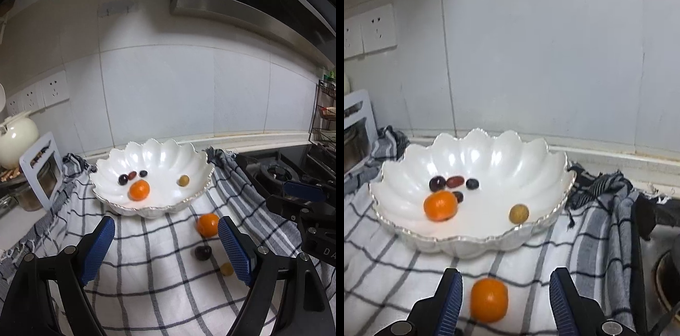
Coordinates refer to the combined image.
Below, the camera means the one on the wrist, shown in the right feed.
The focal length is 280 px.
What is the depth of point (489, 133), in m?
0.52
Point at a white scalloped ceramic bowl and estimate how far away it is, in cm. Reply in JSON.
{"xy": [502, 156], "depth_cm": 48.4}
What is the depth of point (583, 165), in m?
0.48
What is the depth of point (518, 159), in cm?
47.5
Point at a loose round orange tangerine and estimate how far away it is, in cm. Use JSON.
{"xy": [489, 299], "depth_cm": 24.5}
